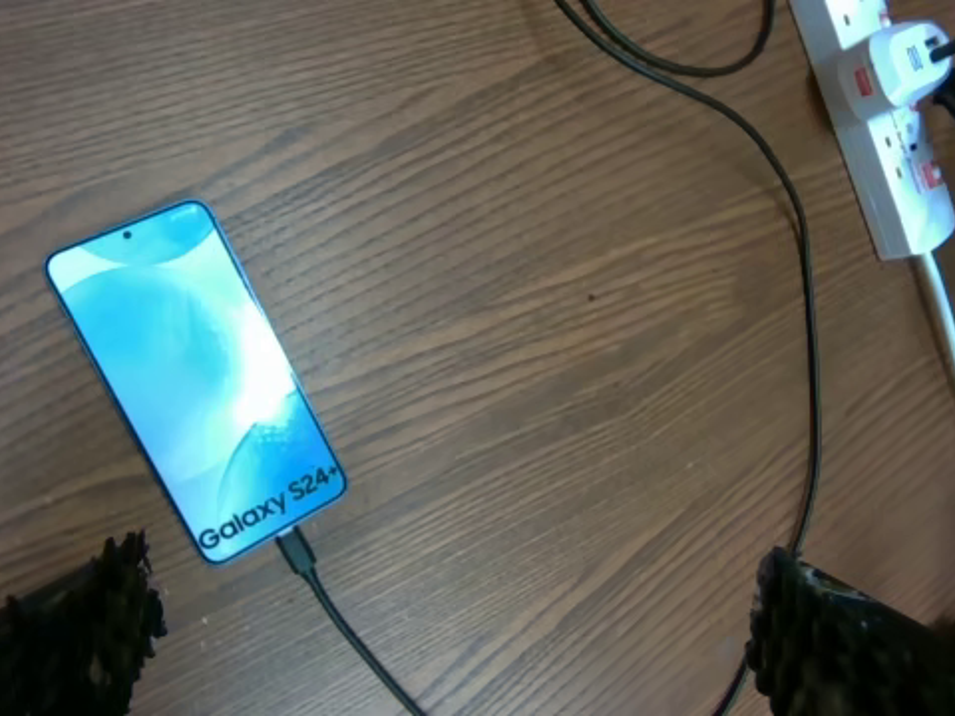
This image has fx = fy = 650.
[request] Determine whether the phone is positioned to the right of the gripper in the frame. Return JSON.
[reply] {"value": false}
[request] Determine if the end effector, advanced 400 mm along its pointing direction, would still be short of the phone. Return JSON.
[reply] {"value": false}
